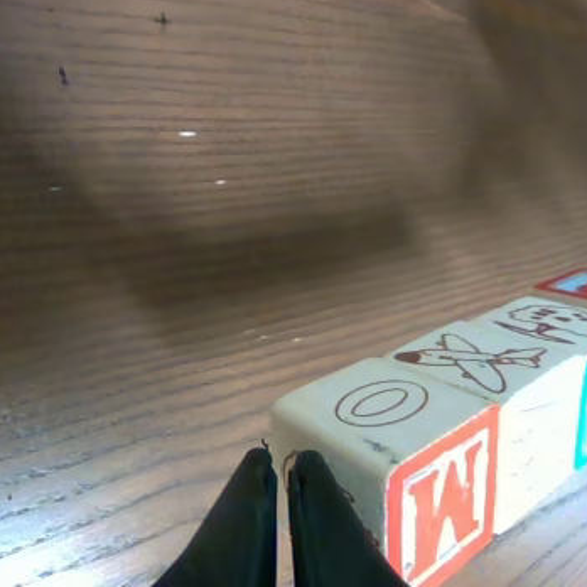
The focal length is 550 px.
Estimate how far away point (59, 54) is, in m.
0.150
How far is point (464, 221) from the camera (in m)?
0.249
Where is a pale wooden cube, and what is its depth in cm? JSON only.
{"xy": [508, 368], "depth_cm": 11.3}
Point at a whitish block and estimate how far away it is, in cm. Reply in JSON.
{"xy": [403, 434], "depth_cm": 9.3}
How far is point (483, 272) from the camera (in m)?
0.254
